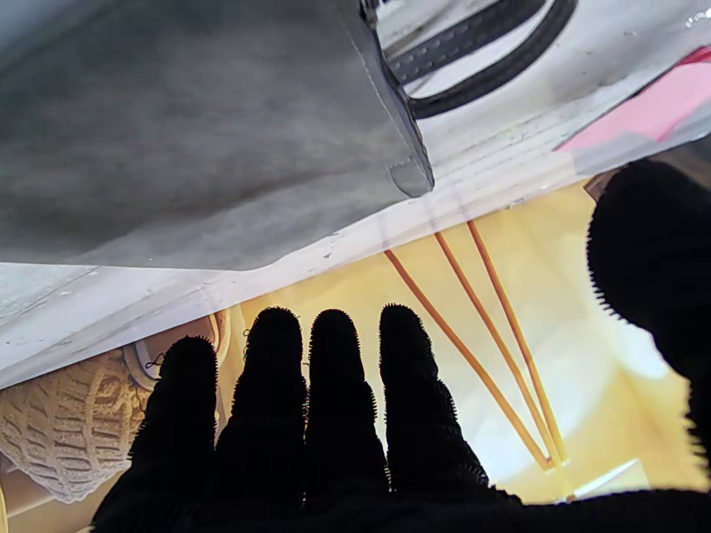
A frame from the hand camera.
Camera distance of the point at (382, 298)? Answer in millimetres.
Roughly 586 millimetres.
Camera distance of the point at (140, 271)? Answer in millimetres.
Roughly 264 millimetres.
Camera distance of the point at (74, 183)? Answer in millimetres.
Roughly 125 millimetres.
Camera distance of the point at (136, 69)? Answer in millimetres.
Roughly 93 millimetres.
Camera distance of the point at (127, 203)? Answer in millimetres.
Roughly 150 millimetres.
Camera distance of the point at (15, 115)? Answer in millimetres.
Roughly 92 millimetres.
